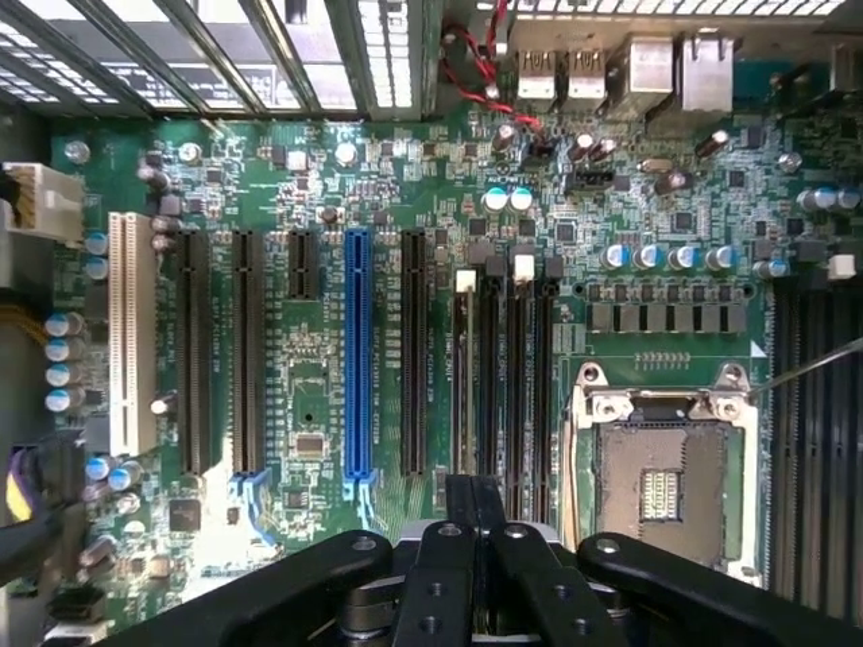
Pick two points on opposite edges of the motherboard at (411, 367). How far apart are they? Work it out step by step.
True span ≈ 27.0 cm
Edges: (48, 377), (769, 359)
Apparent span = √((769 − 48)² + (377 − 359)²) = 721 px
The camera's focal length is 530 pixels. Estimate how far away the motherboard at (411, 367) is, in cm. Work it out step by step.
Distance = focal length × true span ÷ apparent span = 530 × 27.0 ÷ 721 = 19.8 cm
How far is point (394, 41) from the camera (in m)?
0.142
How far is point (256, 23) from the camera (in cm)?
13.4
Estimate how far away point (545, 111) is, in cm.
19.7
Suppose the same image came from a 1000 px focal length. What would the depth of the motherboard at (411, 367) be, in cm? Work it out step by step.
Distance = focal length × true span ÷ apparent span = 1000 × 27.0 ÷ 721 = 37.4 cm
